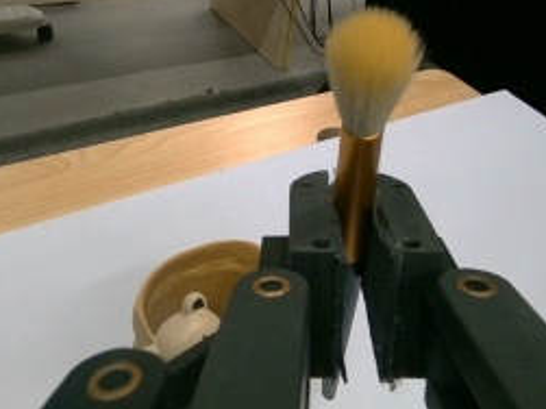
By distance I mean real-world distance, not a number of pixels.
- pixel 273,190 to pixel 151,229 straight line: 4.1 inches
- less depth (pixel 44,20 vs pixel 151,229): Pixel 151,229
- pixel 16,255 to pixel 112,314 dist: 3.2 inches
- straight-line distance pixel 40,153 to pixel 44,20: 24.6 inches
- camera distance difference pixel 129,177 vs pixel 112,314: 4.5 inches
